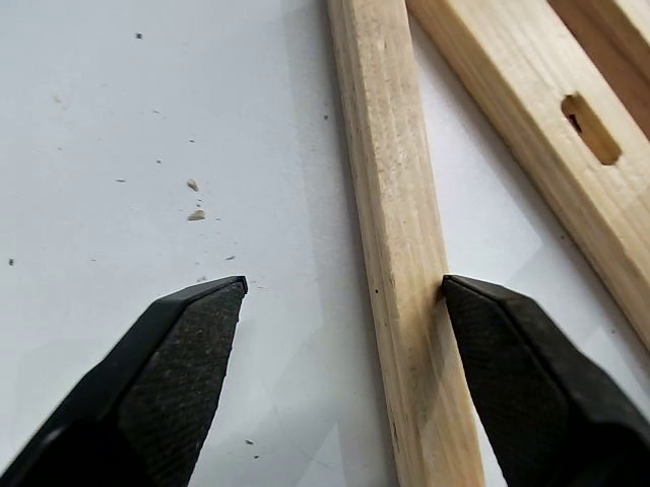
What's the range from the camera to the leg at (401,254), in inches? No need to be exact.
4 inches
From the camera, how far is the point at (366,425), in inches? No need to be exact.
4 inches
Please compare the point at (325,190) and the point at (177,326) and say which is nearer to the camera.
the point at (177,326)
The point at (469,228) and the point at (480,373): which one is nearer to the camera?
the point at (480,373)
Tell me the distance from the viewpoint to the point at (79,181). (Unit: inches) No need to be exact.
5 inches
